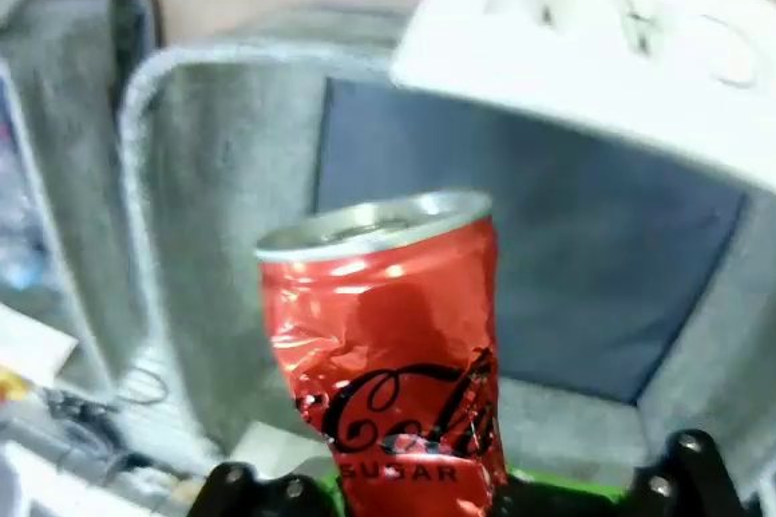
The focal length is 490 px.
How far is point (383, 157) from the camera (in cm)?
23.8
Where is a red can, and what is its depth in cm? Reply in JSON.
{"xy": [379, 289], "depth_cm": 9.7}
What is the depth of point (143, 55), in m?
0.231
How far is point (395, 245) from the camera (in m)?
0.097
